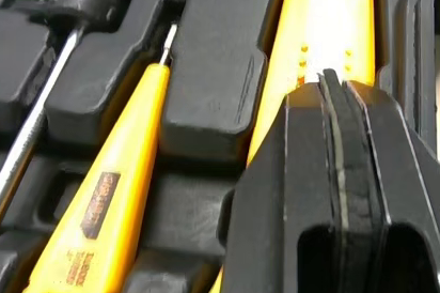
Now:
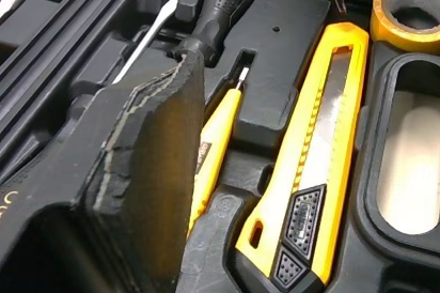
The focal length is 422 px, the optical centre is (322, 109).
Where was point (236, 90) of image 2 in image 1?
[161, 66]
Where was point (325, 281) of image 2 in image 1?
out of view
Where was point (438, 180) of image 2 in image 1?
out of view
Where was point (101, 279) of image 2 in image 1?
on the gripper
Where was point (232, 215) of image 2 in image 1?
out of view
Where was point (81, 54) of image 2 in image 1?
out of view
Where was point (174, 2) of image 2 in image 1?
out of view
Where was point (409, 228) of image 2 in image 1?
out of view
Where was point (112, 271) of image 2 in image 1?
on the gripper
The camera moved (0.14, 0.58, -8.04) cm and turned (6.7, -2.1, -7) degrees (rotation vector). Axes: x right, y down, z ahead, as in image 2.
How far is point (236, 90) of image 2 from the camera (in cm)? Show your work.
Same point in image 1: (161, 66)
Lens distortion: small
Without the rotation = (161, 66) rotated by (-6.7, 2.1, 7) degrees = (183, 98)
Shift in x = 183 − 236 = -53 px
Pixels from centre = 183 − 322 = -139 px
Depth = (focal length × move right − pixels from centre × move ahead) / shift = (422 × 0.14 − (-139) × (-8.04)) / (-53) = (59.08 − 1117.56) / (-53) = -1058.48 / (-53) = 20.0 cm
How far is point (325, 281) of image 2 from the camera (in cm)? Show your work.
Same point in image 1: out of view, so can't triangulate
Depth ≈ 14.4 cm
